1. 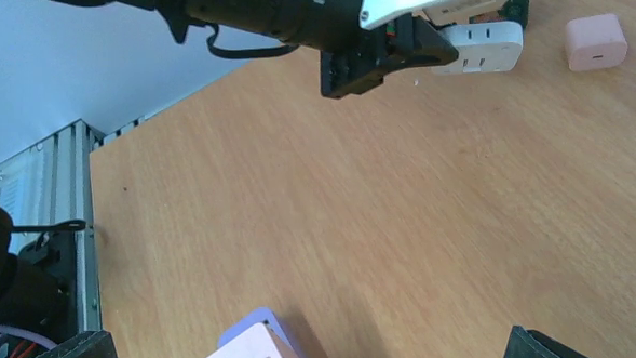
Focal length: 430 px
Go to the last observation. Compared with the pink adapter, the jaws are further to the left in the image.
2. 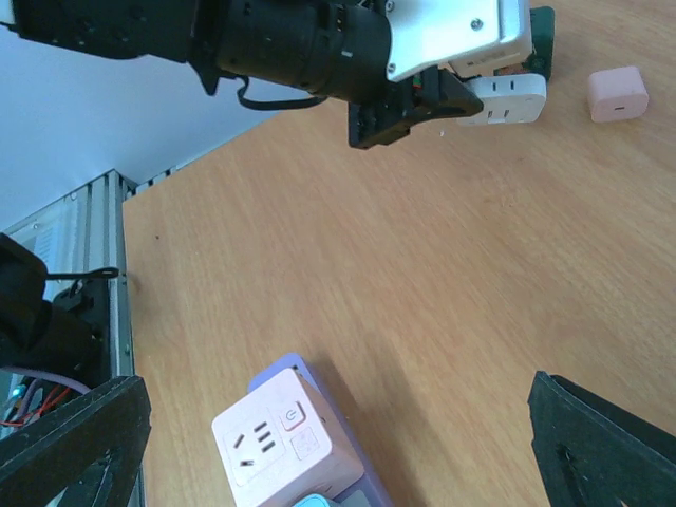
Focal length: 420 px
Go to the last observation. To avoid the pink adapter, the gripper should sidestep left.
